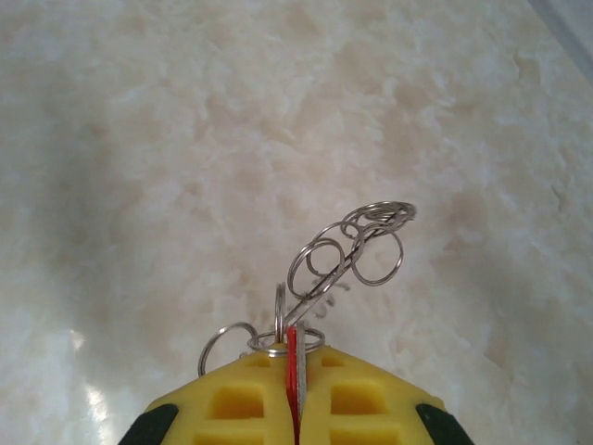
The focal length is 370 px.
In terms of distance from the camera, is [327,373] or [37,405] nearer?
[327,373]

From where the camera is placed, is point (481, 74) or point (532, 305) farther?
point (481, 74)

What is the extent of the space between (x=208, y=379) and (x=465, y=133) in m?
0.376

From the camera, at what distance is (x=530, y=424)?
0.971 feet

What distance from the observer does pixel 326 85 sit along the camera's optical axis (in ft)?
1.237

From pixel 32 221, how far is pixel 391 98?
14.18 inches

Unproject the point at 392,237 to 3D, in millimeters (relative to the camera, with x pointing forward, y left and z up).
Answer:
(334, -88, -10)

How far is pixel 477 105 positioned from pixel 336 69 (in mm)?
153

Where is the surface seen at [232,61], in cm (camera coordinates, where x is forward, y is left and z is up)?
(37.9, 6.8, 17.2)

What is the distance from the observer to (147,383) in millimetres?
288

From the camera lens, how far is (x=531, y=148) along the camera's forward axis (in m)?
0.370

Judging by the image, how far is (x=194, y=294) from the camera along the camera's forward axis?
30.9cm

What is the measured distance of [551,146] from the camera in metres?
0.373

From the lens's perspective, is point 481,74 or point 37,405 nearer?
point 37,405

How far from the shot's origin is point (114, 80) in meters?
0.364

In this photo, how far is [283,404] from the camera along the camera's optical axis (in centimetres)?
6.4

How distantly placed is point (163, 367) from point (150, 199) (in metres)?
0.146

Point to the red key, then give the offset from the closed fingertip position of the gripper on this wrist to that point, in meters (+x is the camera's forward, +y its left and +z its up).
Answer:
(294, 358), offset (-0.019, 0.001, 0.008)
